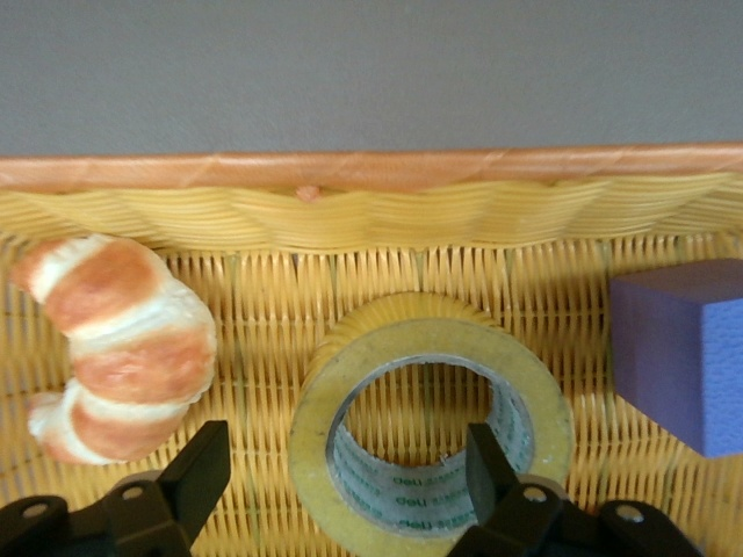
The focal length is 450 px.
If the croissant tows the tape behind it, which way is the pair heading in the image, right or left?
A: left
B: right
A
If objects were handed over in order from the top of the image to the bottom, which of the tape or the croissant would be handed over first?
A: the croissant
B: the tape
A
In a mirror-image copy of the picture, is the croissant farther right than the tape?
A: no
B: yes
B
